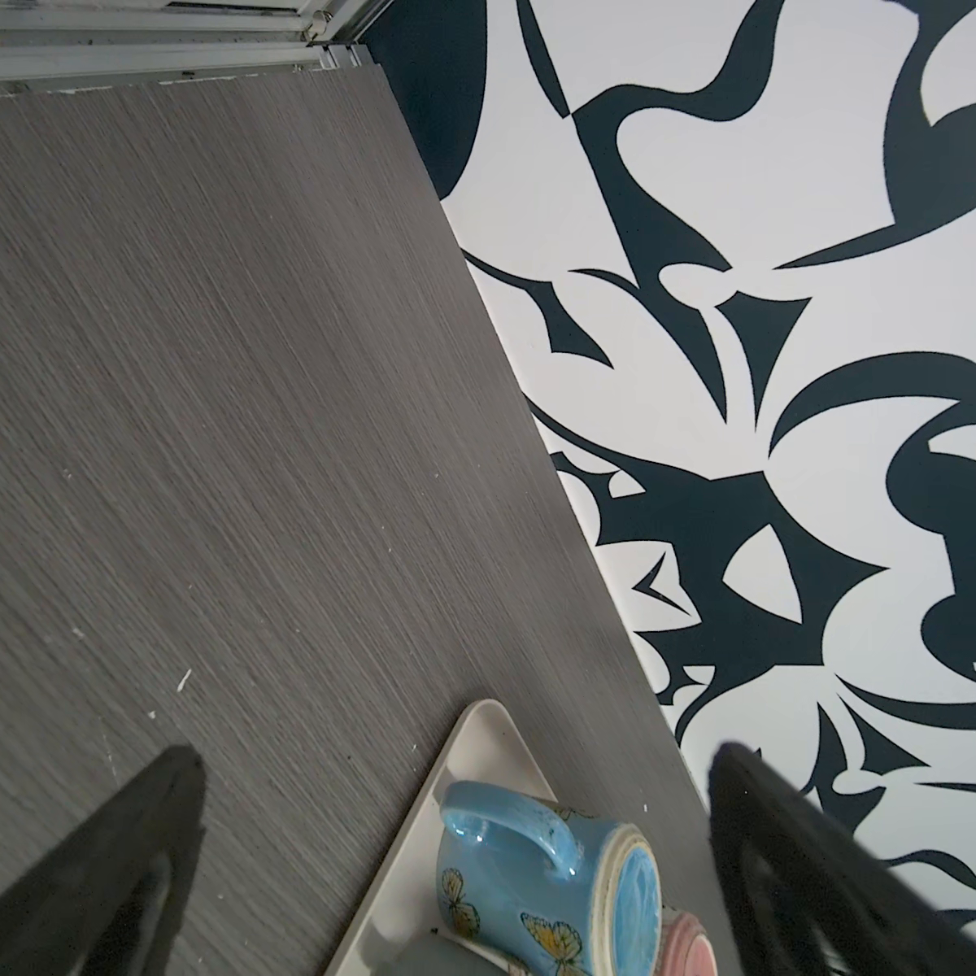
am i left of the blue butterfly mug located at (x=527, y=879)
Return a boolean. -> true
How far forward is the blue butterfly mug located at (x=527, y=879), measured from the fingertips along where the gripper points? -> 4.5 in
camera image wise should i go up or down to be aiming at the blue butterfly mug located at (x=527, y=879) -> down
